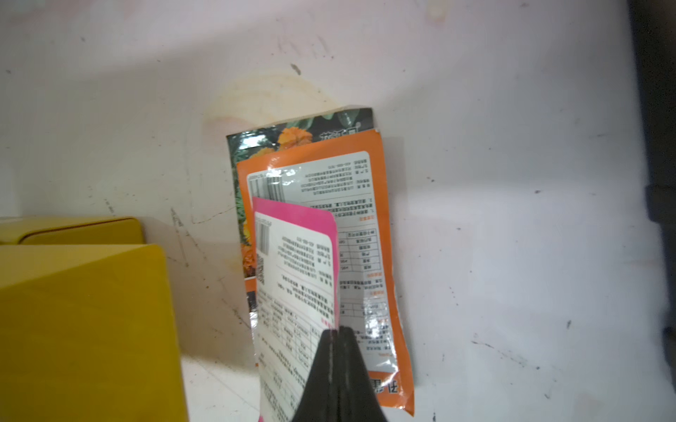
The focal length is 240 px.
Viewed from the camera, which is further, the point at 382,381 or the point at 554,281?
the point at 382,381

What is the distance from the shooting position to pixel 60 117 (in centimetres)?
23.1

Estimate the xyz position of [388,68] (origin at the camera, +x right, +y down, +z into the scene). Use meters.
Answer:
(0.033, -0.078, 0.143)

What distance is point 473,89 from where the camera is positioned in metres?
0.132

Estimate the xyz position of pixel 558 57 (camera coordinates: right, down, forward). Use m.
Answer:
(0.113, -0.071, 0.120)

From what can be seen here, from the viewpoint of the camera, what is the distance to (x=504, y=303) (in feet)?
0.462

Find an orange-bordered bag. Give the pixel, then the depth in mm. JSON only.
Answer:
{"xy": [366, 205], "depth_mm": 148}

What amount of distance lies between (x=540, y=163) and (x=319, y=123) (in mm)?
128

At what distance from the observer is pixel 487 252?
140 millimetres

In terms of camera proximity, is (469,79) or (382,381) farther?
(382,381)

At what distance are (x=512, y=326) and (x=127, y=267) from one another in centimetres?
20.4

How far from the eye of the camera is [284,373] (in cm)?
12.3

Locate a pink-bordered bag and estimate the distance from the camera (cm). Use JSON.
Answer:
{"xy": [296, 263], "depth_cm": 11.5}

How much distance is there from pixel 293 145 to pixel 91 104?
209mm

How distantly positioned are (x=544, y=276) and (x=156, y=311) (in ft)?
0.671

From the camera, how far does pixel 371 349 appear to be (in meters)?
0.164

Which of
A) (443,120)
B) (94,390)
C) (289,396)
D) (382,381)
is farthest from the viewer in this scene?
(382,381)

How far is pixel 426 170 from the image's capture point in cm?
14.3

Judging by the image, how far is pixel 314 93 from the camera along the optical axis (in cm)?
15.8
